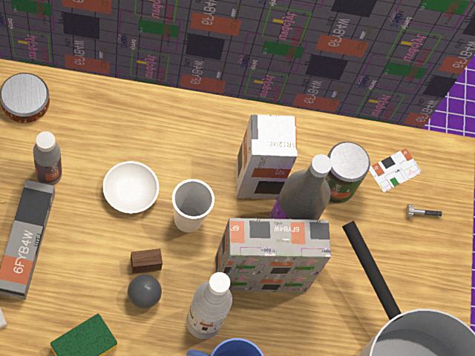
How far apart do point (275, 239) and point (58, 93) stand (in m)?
0.523

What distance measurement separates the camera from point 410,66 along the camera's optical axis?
2102 millimetres

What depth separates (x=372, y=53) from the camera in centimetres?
207.4

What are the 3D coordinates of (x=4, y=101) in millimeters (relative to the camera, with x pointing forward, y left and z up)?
(1765, 402, 131)

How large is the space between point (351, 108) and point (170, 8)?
52.0 centimetres

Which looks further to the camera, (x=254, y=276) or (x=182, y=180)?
(x=182, y=180)

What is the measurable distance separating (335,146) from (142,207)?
1.132ft

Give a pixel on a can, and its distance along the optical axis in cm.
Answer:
(24, 97), 177.3 cm

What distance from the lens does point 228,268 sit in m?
1.599

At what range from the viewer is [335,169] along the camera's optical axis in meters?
1.715

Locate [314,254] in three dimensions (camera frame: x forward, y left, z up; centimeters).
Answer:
(155.7, -11.7, -11.6)

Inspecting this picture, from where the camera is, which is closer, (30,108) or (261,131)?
(261,131)

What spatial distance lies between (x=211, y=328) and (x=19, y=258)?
332mm

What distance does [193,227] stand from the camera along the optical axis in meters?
1.722

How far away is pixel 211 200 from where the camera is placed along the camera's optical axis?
66.13 inches

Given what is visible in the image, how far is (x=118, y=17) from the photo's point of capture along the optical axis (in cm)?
206.1

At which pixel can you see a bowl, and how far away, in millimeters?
(130, 187), 1769 millimeters

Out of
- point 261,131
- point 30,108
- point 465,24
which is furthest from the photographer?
point 465,24

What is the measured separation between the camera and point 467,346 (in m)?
1.673
